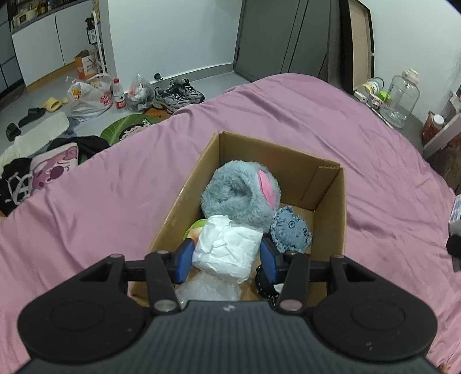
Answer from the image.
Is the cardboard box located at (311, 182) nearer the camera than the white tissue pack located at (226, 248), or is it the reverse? white tissue pack
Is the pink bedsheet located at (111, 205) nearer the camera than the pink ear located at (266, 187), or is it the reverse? pink ear
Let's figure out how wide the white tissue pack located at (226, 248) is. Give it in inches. 1.5
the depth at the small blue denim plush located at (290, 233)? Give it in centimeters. 22.4
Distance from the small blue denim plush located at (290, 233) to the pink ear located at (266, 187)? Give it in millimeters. 58
